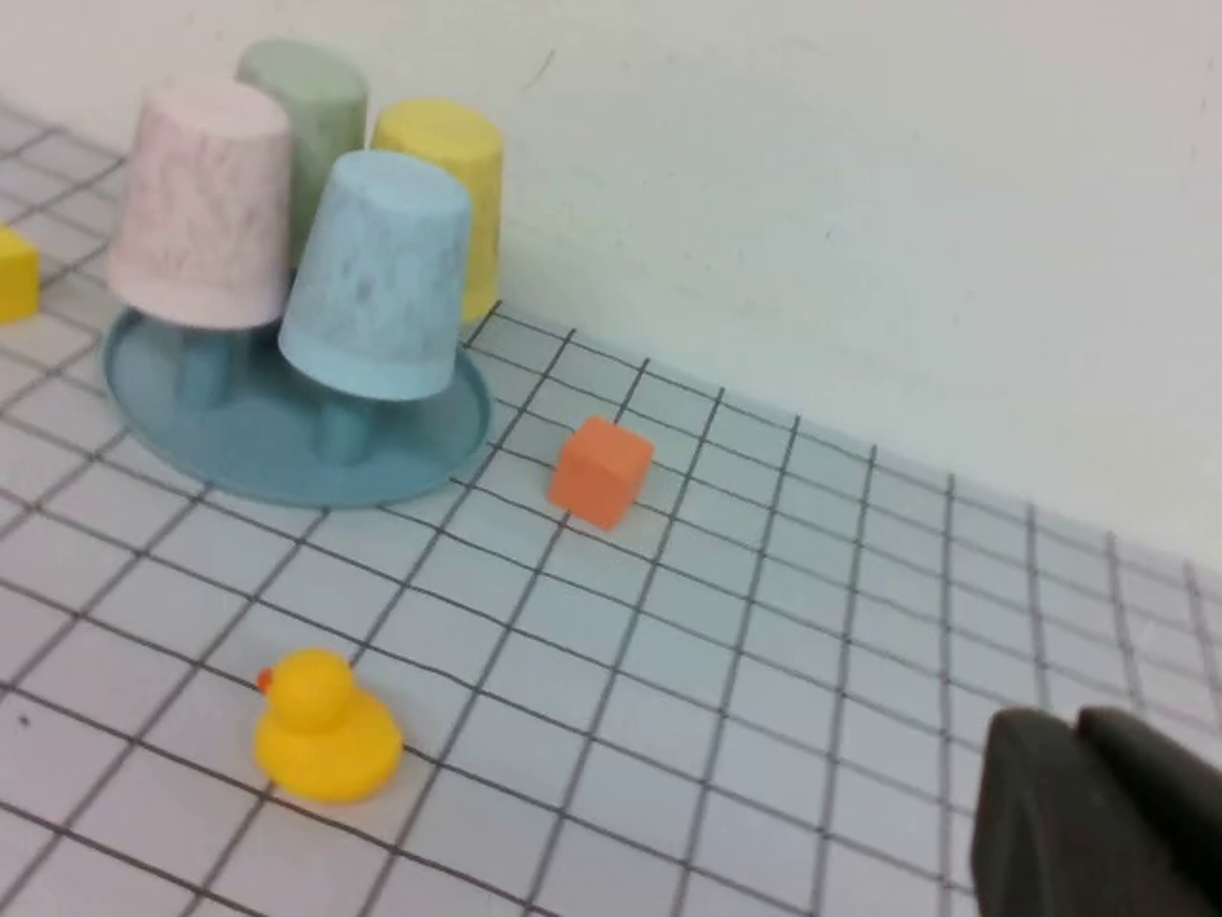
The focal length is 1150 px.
The orange block less wide than 3 cm?
nope
